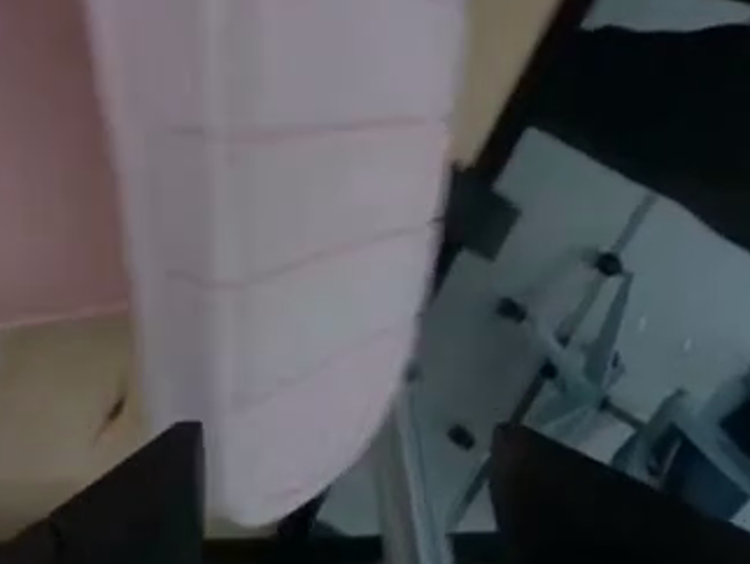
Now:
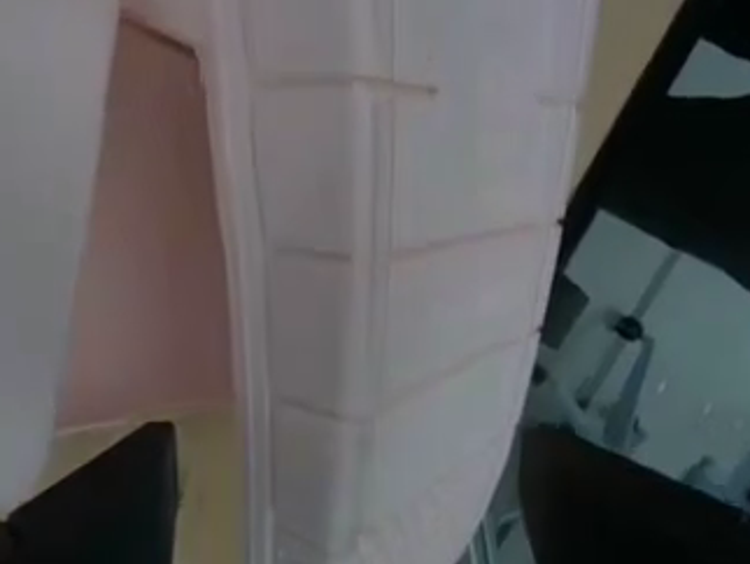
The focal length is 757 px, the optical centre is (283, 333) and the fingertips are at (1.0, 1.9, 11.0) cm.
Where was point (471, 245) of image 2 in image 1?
[351, 141]
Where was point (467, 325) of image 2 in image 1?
[353, 211]
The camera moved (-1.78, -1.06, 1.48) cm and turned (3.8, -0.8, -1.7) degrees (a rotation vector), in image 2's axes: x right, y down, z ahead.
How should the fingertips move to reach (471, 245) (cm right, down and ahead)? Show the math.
Same point in image 1: (351, 141)
Lens distortion: small
With the camera's turn undone = (351, 141) rotated by (-3.8, 0.8, 1.7) degrees = (365, 196)
Parallax in x = 365 - 471 = -106 px
Pixels from centre = 365 - 283 = 82 px
Depth = (focal length * move right - pixels from centre * move ahead) / parallax = (757 * (-1.78) - 82 * 1.48) / (-106) = (-1347.46 - 121.36) / (-106) = -1468.82 / (-106) = 13.9 cm
Right of the camera = (x - centre x) * depth / focal length = (471 - 283) * 13.9 / 757 = 3.5 cm
Down from the camera = (y - centre y) * depth / focal length = (245 - 333) * 13.9 / 757 = -1.6 cm
Offset = (right, down, depth) - fingertips = (3.5, -1.6, 13.9) - (1.0, 1.9, 11.0) = (2.5, -3.5, 2.9) cm
Between the fingers? no
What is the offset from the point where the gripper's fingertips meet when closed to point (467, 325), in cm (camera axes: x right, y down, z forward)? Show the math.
Same point in image 1: (353, 211)
Lens distortion: small
With the camera's turn undone = (353, 211) rotated by (-3.8, 0.8, 1.7) degrees = (366, 264)
Parallax in x = 366 - 467 = -101 px
Pixels from centre = 366 - 283 = 83 px
Depth = (focal length * move right - pixels from centre * move ahead) / parallax = (757 * (-1.78) - 83 * 1.48) / (-101) = (-1347.46 - 122.84) / (-101) = -1470.3 / (-101) = 14.6 cm
Right of the camera = (x - centre x) * depth / focal length = (467 - 283) * 14.6 / 757 = 3.5 cm
Down from the camera = (y - centre y) * depth / focal length = (325 - 333) * 14.6 / 757 = -0.2 cm
Offset = (right, down, depth) - fingertips = (3.5, -0.2, 14.6) - (1.0, 1.9, 11.0) = (2.5, -2.1, 3.6) cm
Between the fingers? no
